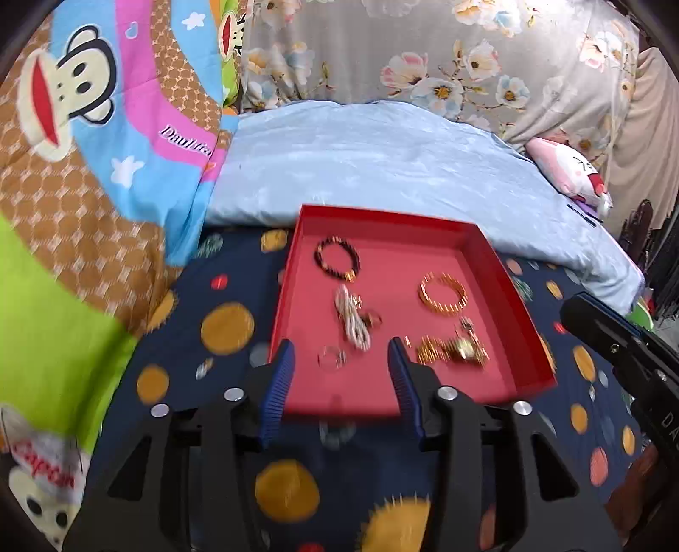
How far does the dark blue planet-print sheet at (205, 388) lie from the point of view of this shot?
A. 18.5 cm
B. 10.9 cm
A. 18.5 cm
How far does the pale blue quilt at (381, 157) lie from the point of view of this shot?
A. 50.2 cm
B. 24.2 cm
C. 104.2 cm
A. 50.2 cm
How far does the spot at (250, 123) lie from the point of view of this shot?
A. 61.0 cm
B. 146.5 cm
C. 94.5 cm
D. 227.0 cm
A. 61.0 cm
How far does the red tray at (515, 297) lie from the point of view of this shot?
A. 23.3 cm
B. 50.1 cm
A. 23.3 cm
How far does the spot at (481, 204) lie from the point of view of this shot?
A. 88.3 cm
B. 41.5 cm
B. 41.5 cm
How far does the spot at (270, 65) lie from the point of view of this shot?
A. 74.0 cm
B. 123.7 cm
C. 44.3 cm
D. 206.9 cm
A. 74.0 cm
